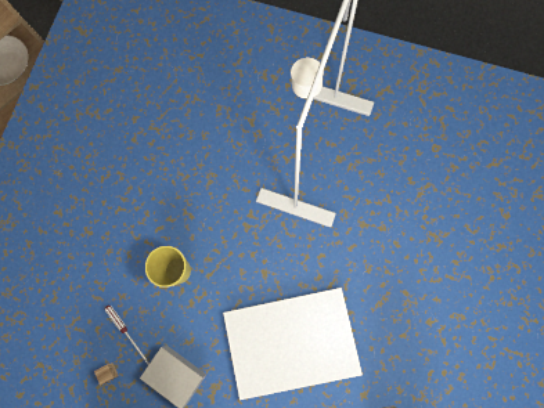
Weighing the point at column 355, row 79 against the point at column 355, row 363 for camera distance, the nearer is the point at column 355, row 363.
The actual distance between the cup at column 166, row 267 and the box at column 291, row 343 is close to 11.4 inches.
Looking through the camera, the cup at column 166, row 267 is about 38.2 inches away.
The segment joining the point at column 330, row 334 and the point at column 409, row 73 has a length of 22.2 inches.
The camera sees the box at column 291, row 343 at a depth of 35.7 inches.
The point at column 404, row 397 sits 35.7 inches from the camera.
